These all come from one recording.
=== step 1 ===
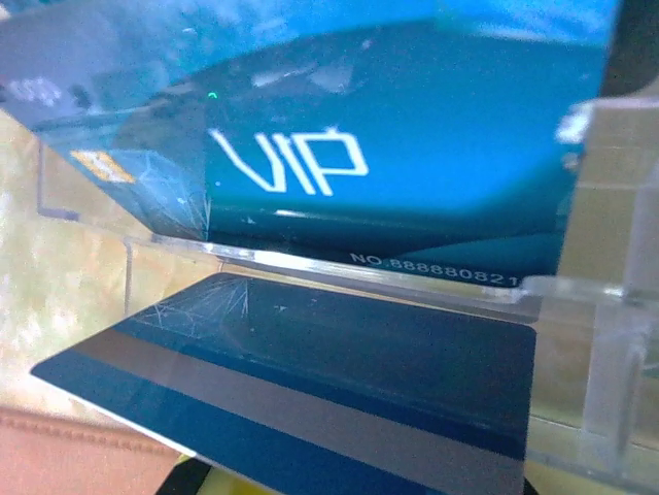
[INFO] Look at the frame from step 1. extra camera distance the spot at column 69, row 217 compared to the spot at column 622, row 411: 3 in.
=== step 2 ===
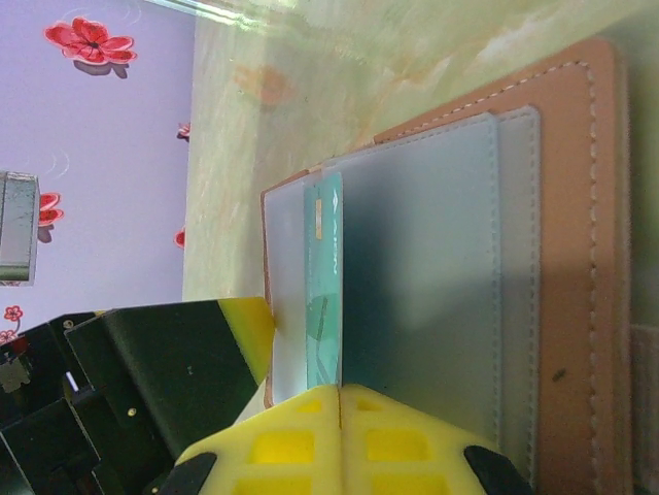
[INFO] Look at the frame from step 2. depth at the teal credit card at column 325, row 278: 5 in.
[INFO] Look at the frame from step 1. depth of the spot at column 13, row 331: 7 in.
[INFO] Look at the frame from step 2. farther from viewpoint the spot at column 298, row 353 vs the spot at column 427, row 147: The spot at column 298, row 353.
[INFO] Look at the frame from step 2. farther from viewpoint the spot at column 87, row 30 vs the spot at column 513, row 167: The spot at column 87, row 30.
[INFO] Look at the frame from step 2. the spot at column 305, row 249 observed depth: 5 in.
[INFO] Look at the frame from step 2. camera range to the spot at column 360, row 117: 5 in.
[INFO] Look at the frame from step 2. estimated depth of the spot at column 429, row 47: 4 in.
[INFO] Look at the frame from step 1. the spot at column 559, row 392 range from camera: 3 in.
